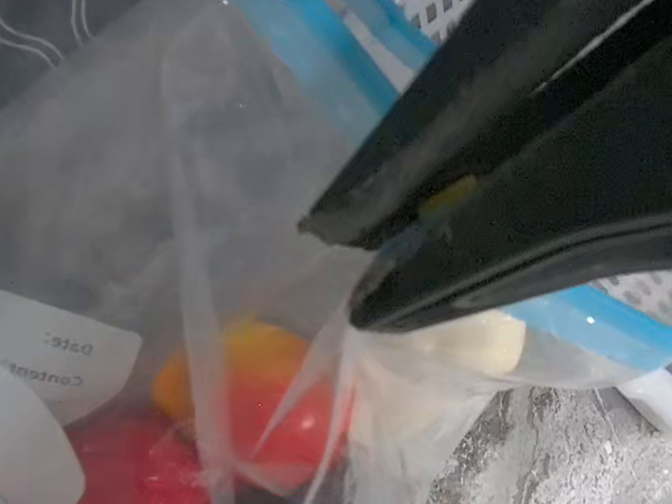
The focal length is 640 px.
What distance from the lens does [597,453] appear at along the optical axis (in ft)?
0.962

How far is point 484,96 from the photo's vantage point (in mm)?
68

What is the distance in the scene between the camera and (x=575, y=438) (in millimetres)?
298

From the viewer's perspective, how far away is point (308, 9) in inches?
4.53

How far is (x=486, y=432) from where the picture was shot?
307mm

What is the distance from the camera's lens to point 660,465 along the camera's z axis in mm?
285

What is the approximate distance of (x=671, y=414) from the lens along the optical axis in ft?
0.653

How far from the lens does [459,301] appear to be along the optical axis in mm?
80
